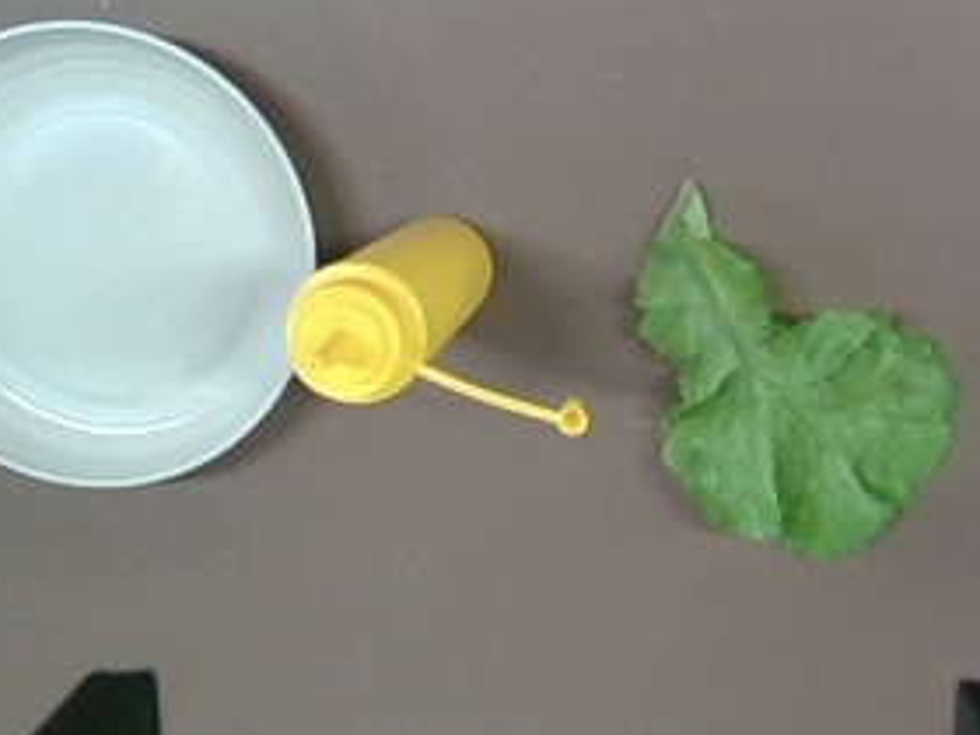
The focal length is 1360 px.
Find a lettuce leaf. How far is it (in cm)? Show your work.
Position in the image: (789, 407)
Endpoints: (634, 309), (915, 493)
Span in pixels = √((915 − 634)² + (493 − 309)²) = 336 px
Physical span ≈ 14.5 cm
Depth = focal length × physical span ÷ span in pixels = 1360 × 14.5 ÷ 336 = 58.7 cm
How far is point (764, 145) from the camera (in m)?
0.57
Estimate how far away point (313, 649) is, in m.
0.61
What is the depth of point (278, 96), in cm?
57.7
